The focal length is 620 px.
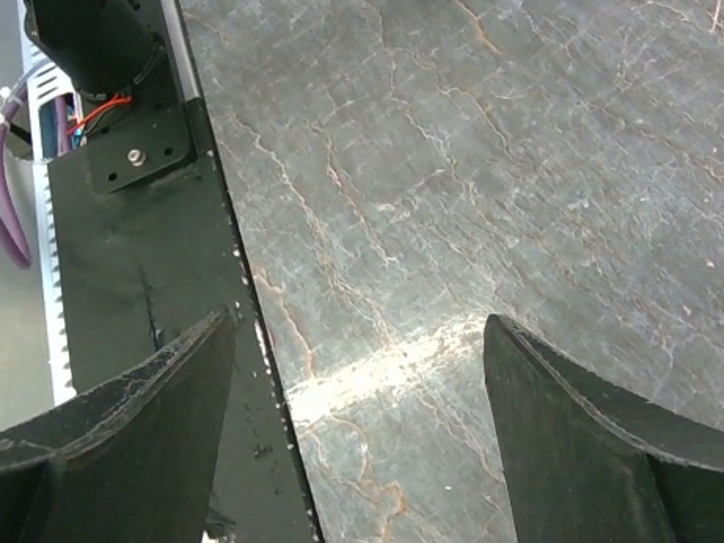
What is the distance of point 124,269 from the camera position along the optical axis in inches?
14.61

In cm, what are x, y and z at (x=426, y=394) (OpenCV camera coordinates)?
(3.1, 6.0, 30.3)

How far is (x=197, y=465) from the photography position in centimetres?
11.8

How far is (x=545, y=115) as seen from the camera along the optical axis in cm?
33.9

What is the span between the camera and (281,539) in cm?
29.5

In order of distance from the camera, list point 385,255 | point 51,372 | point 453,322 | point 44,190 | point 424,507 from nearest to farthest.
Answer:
point 424,507 < point 453,322 < point 385,255 < point 51,372 < point 44,190

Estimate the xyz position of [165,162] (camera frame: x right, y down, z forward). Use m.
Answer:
(-0.124, -0.069, 0.384)

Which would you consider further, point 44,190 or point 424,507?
point 44,190

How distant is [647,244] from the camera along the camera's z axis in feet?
0.99

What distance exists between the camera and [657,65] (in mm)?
333

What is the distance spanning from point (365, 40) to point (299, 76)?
4.9cm

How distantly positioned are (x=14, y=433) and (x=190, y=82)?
0.38m

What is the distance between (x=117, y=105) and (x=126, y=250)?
10.6cm

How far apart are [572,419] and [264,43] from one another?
0.38 metres

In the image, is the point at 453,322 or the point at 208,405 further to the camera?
the point at 453,322

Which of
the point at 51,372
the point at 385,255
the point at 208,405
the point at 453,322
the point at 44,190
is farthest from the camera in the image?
the point at 44,190

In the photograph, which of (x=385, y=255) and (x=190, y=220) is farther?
(x=190, y=220)

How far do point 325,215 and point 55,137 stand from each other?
0.731 feet

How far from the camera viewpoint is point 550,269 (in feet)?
1.01

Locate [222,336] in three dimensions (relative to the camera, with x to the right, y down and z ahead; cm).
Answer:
(-3.2, 1.5, 14.1)

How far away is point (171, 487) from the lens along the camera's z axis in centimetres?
10.3

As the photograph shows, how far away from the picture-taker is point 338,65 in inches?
15.36

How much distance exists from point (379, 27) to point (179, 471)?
34.7 centimetres
